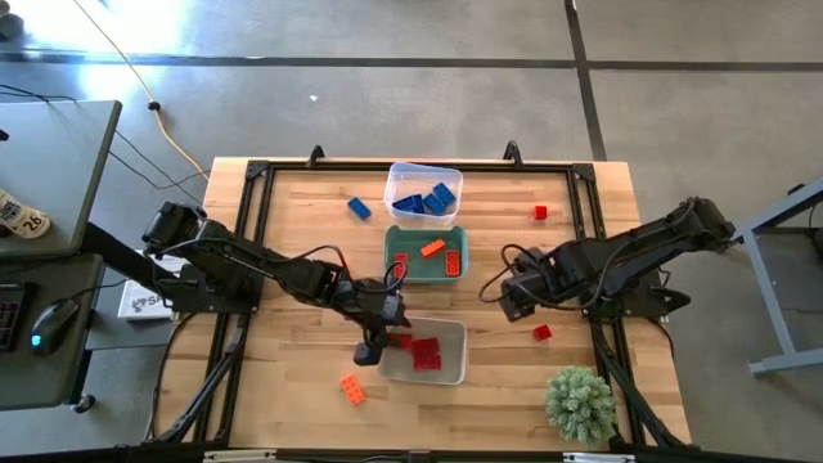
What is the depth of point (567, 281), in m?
0.648
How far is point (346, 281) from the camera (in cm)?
74.6
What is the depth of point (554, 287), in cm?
67.4
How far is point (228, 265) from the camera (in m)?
0.886
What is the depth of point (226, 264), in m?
0.881
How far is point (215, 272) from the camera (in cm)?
84.2
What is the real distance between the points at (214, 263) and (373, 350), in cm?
36.9
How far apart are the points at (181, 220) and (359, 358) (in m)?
0.398
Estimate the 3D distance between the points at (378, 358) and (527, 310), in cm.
30.0
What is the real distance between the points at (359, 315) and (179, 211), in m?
0.361
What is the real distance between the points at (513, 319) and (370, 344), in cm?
27.7
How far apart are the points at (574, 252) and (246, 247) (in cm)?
53.3
